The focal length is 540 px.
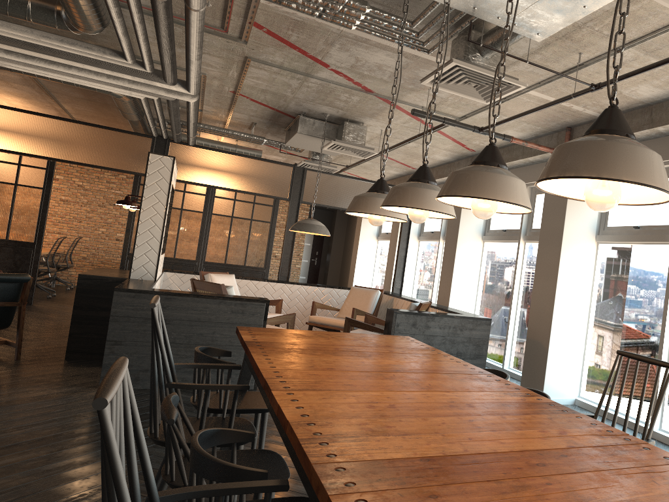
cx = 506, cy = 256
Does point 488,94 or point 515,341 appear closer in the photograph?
point 488,94

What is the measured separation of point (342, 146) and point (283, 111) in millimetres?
973

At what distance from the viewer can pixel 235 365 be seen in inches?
105

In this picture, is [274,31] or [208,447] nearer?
[208,447]

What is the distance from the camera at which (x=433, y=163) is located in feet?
30.5

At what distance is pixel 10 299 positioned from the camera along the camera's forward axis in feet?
16.3

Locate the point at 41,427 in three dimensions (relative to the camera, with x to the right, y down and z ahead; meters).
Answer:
(-2.94, 1.08, 3.43)

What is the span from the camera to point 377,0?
3.78m

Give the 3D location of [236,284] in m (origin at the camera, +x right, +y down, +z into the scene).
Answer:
(-3.66, 0.38, 7.37)

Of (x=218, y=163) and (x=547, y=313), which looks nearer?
(x=547, y=313)

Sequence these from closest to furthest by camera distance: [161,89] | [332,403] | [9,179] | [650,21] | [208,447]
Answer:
[208,447] < [332,403] < [650,21] < [161,89] < [9,179]

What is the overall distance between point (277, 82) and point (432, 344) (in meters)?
3.31

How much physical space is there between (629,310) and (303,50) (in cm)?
402

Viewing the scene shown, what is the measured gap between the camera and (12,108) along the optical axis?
7212 mm

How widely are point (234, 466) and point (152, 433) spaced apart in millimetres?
1148

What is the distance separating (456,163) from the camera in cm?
892

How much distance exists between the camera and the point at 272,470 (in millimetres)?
2083

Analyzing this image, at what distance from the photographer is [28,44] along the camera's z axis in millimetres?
4545

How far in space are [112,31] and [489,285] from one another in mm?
5360

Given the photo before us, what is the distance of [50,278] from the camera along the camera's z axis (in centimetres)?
1048

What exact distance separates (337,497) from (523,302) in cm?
630

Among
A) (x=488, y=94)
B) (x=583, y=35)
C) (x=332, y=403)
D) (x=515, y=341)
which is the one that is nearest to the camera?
(x=332, y=403)

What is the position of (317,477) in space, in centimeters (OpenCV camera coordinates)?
(-44, 52, 127)
